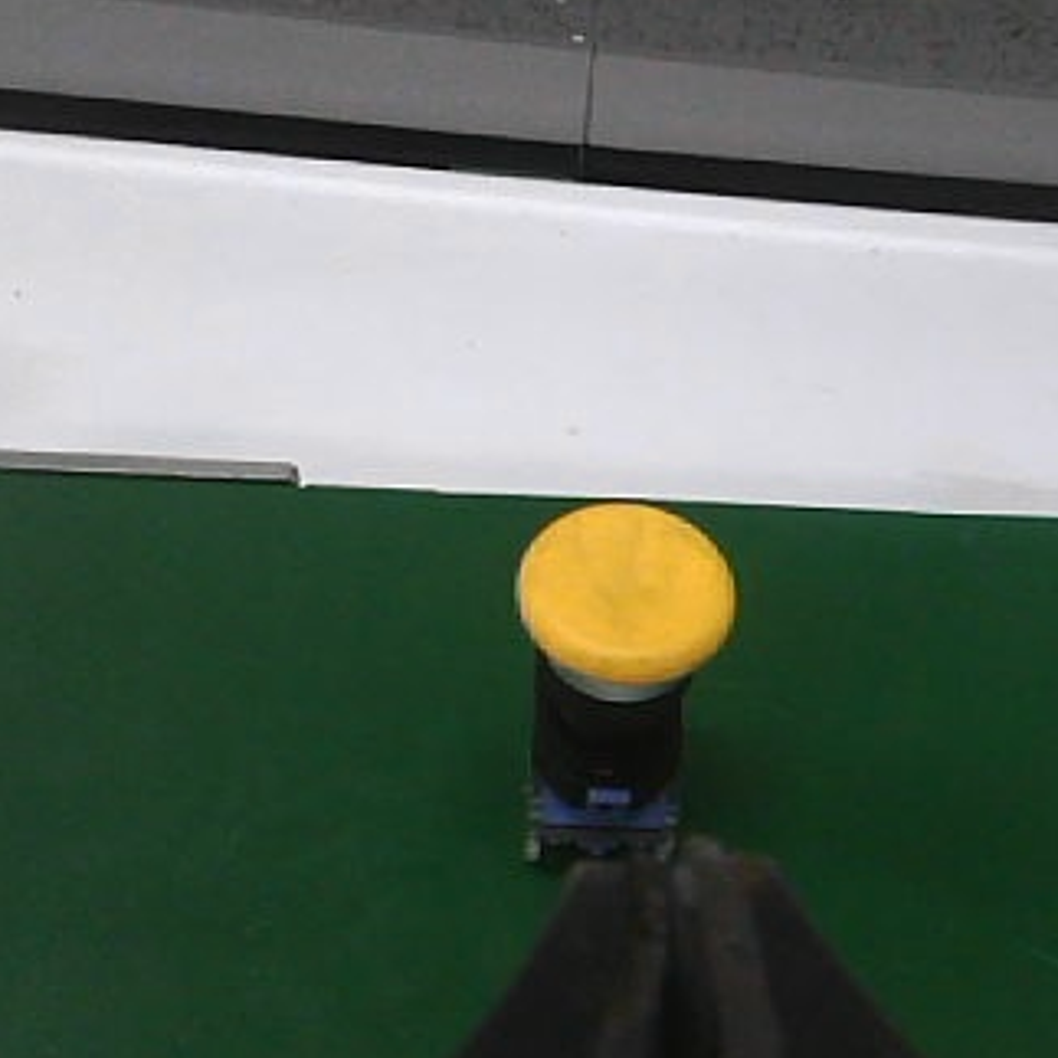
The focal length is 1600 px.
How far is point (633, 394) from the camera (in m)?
0.500
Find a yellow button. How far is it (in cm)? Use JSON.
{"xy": [623, 587], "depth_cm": 27.0}
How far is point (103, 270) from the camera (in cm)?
50.4
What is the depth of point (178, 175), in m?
0.535
